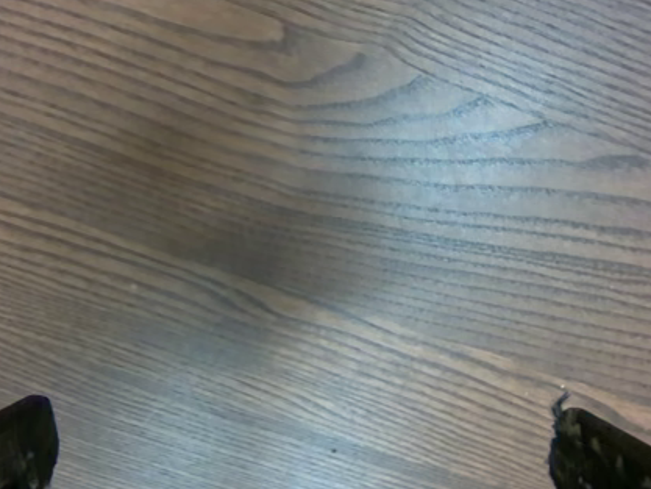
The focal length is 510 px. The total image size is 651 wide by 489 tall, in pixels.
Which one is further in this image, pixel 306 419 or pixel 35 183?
pixel 306 419

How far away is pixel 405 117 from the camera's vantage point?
0.25 metres

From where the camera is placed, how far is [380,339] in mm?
268

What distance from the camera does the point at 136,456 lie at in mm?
279

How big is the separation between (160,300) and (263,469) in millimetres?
111

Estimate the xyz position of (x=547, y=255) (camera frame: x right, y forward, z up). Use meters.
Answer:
(0.113, 0.260, -0.006)

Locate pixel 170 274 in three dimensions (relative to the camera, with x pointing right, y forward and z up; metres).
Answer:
(-0.080, 0.259, -0.015)

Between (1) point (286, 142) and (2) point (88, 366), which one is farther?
(2) point (88, 366)

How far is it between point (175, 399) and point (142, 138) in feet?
0.46

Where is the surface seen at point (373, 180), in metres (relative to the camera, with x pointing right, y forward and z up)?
(0.024, 0.251, 0.031)

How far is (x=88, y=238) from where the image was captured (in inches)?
10.00

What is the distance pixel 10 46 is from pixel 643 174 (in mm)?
313

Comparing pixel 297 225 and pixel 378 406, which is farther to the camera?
pixel 378 406

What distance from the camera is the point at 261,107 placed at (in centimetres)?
24.3

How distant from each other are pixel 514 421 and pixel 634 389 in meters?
0.07

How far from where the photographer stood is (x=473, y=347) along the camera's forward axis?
270mm

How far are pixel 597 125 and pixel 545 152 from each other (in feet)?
0.09

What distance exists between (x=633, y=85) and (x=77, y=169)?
10.72 inches

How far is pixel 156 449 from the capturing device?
27.8cm

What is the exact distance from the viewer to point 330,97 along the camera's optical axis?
0.24 meters

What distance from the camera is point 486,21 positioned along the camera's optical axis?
238mm
